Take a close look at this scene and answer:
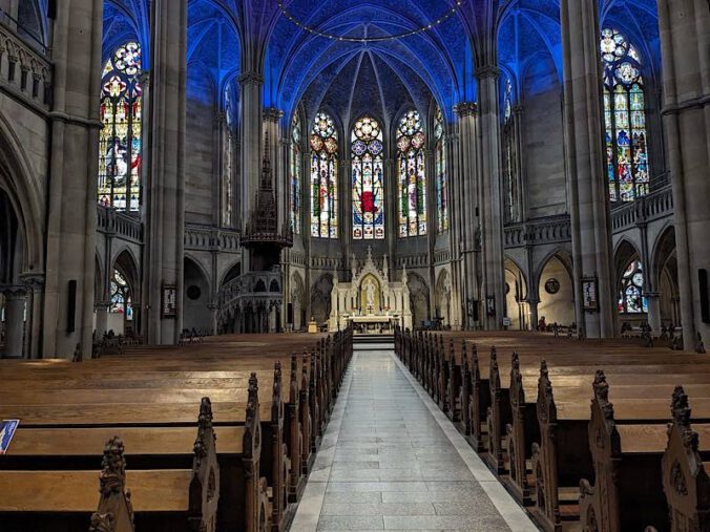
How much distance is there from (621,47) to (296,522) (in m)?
30.3

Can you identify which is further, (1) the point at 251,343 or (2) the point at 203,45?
(2) the point at 203,45

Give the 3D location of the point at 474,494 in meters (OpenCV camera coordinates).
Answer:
(1.08, 2.07, 4.95)

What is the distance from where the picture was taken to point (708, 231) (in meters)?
10.4

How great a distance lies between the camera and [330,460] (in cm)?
622

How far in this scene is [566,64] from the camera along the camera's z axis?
1591 cm

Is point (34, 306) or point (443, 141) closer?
point (34, 306)

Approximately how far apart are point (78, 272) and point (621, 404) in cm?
1018

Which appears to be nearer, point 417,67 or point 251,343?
point 251,343

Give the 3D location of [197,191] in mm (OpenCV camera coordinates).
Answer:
(-8547, -4059, 29812)

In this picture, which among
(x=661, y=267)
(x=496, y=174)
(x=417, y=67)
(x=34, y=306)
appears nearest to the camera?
(x=34, y=306)

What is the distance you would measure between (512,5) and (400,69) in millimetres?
10915

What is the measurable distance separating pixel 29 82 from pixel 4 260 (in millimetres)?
4978

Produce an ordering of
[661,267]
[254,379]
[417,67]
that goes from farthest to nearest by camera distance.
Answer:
[417,67]
[661,267]
[254,379]

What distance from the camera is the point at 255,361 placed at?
7434mm

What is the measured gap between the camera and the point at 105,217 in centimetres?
1980

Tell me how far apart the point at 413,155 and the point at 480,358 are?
3135 cm

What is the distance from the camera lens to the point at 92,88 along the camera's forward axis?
1142cm

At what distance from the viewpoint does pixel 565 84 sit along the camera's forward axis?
52.5ft

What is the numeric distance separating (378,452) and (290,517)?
6.99 feet

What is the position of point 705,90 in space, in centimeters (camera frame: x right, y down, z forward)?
(664, -332, 1038)

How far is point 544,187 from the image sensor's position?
3009cm

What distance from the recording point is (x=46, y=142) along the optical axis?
35.5ft
